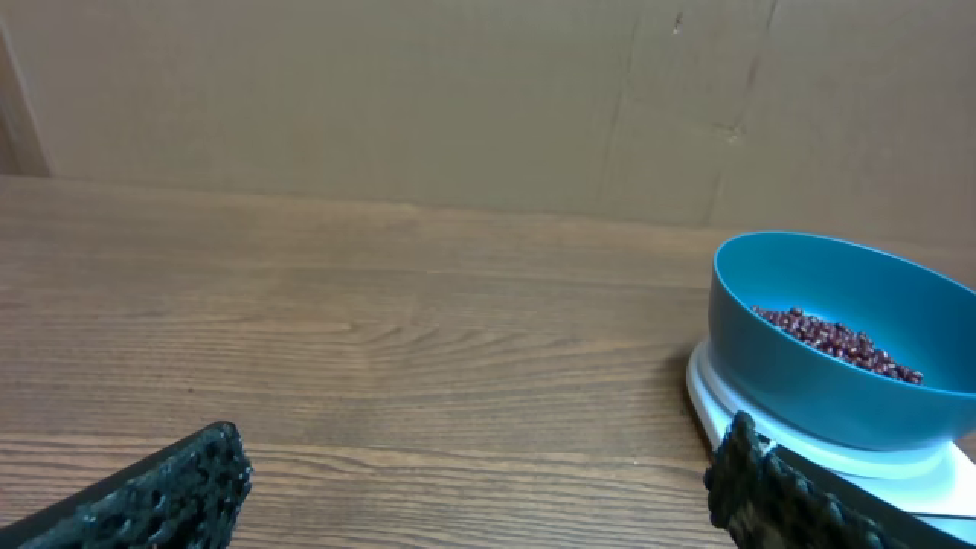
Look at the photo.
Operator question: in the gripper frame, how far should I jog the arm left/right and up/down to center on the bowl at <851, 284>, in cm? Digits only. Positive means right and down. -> 27, 9
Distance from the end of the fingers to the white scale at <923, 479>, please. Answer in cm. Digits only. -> 32
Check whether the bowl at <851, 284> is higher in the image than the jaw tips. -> yes
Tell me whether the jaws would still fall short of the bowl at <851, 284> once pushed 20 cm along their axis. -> yes
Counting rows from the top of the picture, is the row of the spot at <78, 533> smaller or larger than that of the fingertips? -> larger
